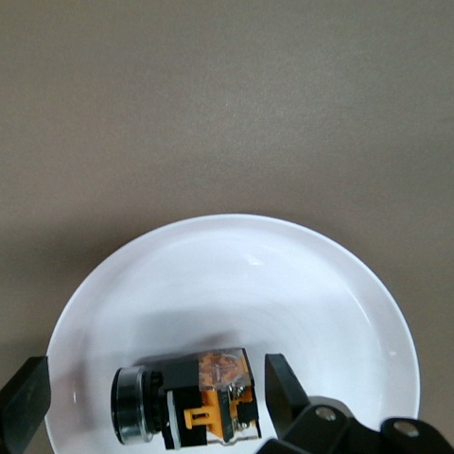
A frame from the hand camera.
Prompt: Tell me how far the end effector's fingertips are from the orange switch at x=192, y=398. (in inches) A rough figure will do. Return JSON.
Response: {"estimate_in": 1}

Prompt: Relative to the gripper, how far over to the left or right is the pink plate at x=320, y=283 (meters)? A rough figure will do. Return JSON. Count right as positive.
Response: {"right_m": 0.08}

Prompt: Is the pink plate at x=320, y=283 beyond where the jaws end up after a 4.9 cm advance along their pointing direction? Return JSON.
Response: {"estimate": false}

